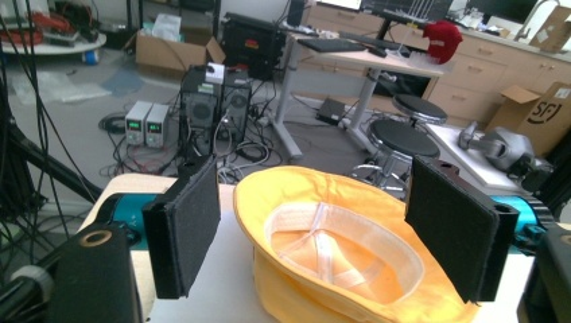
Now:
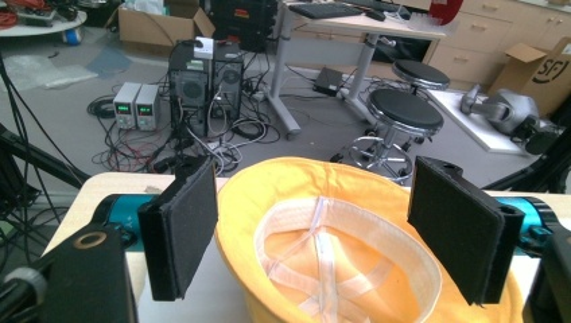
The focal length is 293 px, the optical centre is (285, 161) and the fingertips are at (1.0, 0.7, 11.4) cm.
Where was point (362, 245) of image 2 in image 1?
[357, 247]
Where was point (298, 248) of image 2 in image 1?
[299, 244]
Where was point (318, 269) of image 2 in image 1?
[317, 263]
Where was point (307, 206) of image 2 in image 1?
[309, 210]
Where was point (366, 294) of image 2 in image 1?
[359, 285]
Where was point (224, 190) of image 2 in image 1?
[237, 187]
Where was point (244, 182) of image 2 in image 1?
[256, 182]
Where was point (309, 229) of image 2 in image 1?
[309, 230]
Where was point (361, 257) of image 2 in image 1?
[356, 257]
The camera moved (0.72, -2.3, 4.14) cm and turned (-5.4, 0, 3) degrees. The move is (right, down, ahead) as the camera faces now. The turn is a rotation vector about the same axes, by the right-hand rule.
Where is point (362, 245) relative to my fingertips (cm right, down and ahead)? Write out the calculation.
Same point in image 1: (357, 247)
Lens distortion: small
With the camera's turn undone = (357, 247) rotated by (5.4, 0, -3) degrees = (359, 214)
Shift in y = 214 - 245 = -31 px
Pixels from centre = 214 - 161 = 53 px
Depth = (focal length * move down - pixels from centre * move ahead) / shift = (293 * (-2.3) - 53 * 4.14) / (-31) = (-673.9 - 219.42) / (-31) = -893.32 / (-31) = 28.8 cm
Right of the camera = (x - centre x) * depth / focal length = (362 - 285) * 28.8 / 293 = 7.6 cm
Down from the camera = (y - centre y) * depth / focal length = (245 - 161) * 28.8 / 293 = 8.3 cm
From the fingertips = (right, down, depth) - fingertips = (7.6, 8.3, 28.8) - (1.0, 0.7, 11.4) = (6.6, 7.6, 17.4) cm
Is that point where the fingertips would close? no
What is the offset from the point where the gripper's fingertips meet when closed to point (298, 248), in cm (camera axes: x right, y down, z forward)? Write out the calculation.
Same point in image 1: (299, 244)
Lens distortion: small
With the camera's turn undone = (299, 244) rotated by (5.4, 0, -3) degrees = (302, 214)
Shift in y = 214 - 248 = -34 px
Pixels from centre = 214 - 161 = 53 px
Depth = (focal length * move down - pixels from centre * move ahead) / shift = (293 * (-2.3) - 53 * 4.14) / (-34) = (-673.9 - 219.42) / (-34) = -893.32 / (-34) = 26.3 cm
Right of the camera = (x - centre x) * depth / focal length = (298 - 285) * 26.3 / 293 = 1.2 cm
Down from the camera = (y - centre y) * depth / focal length = (248 - 161) * 26.3 / 293 = 7.8 cm
From the fingertips = (right, down, depth) - fingertips = (1.2, 7.8, 26.3) - (1.0, 0.7, 11.4) = (0.2, 7.1, 14.9) cm
Is that point where the fingertips would close? no
